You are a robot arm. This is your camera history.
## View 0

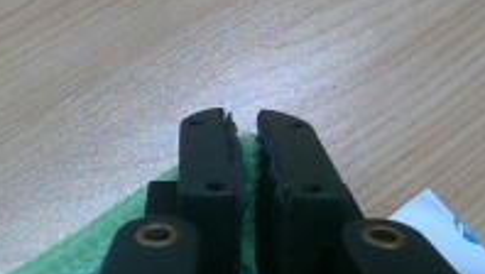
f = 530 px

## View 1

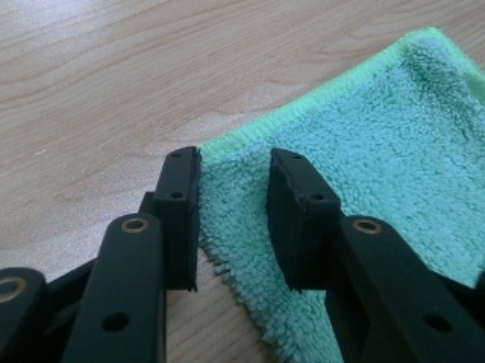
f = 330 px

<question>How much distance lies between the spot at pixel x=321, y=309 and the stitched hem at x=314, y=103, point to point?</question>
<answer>About 2.8 inches, straight-line.</answer>
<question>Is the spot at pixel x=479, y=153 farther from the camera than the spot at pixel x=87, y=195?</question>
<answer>Yes.</answer>
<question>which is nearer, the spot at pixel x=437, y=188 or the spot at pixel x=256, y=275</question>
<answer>That would be the spot at pixel x=256, y=275.</answer>
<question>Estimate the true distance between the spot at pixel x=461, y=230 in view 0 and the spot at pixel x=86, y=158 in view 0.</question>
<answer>Close to 3.6 inches.</answer>
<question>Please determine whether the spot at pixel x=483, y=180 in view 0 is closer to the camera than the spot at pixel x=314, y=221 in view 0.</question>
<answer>No.</answer>
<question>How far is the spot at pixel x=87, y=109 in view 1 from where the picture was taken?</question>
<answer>I'd say 4.5 inches.</answer>
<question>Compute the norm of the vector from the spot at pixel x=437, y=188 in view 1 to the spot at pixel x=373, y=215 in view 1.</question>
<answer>I'd say 1.2 inches.</answer>
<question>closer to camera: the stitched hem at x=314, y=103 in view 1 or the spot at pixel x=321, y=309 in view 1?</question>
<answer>That's the spot at pixel x=321, y=309 in view 1.</answer>
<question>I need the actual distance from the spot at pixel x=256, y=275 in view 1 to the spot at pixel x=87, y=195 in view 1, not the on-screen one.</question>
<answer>I'd say 2.4 inches.</answer>
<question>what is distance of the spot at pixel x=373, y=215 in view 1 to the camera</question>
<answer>The camera is 4.4 inches from the spot at pixel x=373, y=215 in view 1.</answer>
